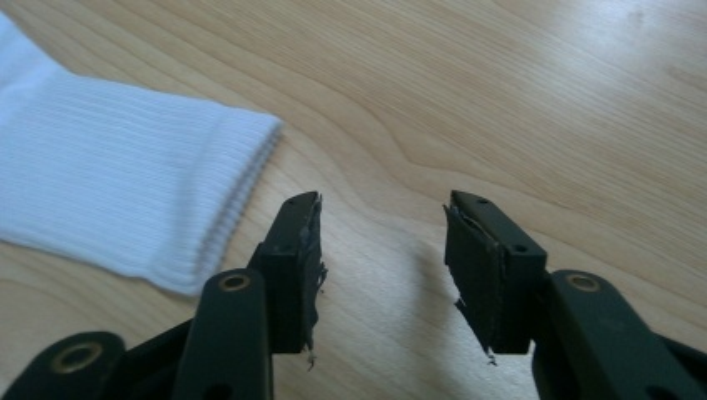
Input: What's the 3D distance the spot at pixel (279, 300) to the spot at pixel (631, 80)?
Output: It comes to 178 mm.
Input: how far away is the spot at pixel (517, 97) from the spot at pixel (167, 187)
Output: About 144 mm apart.
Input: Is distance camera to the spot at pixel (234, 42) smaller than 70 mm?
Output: No.
